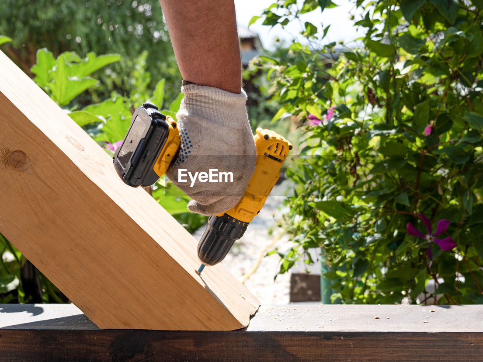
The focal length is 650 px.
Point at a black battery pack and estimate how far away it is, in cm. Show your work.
Location: (142, 146)
Edges: (130, 186), (154, 105)
Span in the image = sqrt((154 - 130)^2 + (186 - 105)^2) = 84 px
True span ≈ 10.8 cm
Distance from the camera = focal length * true span / span in the image = 650 * 10.8 / 84 = 83.6 cm
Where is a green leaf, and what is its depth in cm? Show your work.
Location: (91, 64)
Edges: (68, 73), (119, 55)
Span in the image = sqrt((119 - 68)^2 + (73 - 55)^2) = 54 px
True span ≈ 13.1 cm
Distance from the camera = focal length * true span / span in the image = 650 * 13.1 / 54 = 157.7 cm
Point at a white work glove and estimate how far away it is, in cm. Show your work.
Location: (213, 148)
Edges: (212, 87), (213, 214)
Span in the image = sqrt((213 - 212)^2 + (214 - 87)^2) = 127 px
True span ≈ 16.6 cm
Distance from the camera = focal length * true span / span in the image = 650 * 16.6 / 127 = 85.0 cm
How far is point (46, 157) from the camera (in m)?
0.88
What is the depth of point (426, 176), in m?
1.20
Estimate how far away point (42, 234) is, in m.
0.91
